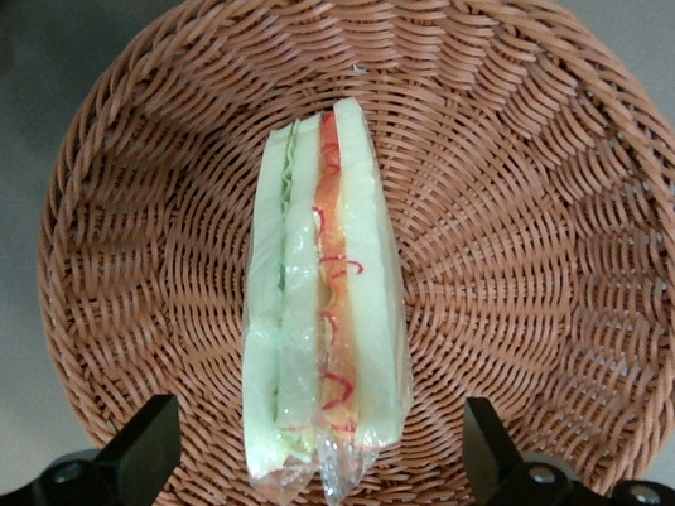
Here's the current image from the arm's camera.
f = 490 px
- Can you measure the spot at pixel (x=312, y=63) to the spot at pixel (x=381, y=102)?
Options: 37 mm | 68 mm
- 37 mm
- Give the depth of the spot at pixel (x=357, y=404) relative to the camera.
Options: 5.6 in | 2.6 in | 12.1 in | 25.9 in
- 5.6 in
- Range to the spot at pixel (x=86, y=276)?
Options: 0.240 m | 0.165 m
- 0.240 m
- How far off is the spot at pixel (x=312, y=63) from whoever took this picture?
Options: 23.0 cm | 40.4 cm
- 23.0 cm
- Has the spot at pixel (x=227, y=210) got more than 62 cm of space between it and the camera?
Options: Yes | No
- No
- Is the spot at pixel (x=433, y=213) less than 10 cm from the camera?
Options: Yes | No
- No
